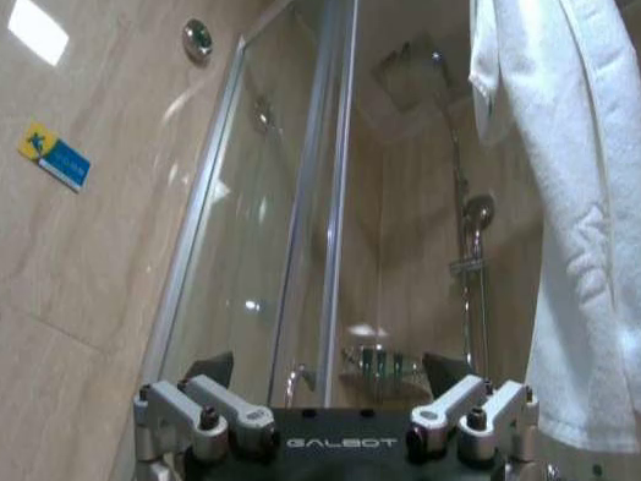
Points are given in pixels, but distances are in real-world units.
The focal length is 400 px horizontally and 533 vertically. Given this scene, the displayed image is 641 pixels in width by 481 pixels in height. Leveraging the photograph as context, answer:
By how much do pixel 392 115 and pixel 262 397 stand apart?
53.68 inches

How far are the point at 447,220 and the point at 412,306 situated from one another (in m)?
0.282

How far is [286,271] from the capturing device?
0.686m

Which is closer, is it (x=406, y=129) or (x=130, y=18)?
(x=130, y=18)

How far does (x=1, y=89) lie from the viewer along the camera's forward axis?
0.738 m

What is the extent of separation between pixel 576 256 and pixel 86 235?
0.857 m

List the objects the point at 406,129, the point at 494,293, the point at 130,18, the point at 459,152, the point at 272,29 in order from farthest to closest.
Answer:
the point at 406,129, the point at 459,152, the point at 494,293, the point at 272,29, the point at 130,18

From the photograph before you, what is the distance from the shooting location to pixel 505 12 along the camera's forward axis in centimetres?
70.9

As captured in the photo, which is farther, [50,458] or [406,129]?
[406,129]

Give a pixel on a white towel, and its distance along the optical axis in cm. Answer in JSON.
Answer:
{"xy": [579, 190], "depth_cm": 52.5}

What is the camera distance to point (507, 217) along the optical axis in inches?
55.87

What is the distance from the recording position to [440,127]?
5.768 feet

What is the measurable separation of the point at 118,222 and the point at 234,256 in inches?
10.22

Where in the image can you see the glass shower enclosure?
[280,214]

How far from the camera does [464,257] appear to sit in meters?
1.429

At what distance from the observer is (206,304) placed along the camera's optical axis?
872mm

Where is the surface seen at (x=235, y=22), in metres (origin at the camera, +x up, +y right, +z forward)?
(0.536, -0.279, 1.286)

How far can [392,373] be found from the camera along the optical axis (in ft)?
4.715

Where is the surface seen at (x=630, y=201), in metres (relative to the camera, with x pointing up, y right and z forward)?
(0.035, 0.371, 0.483)
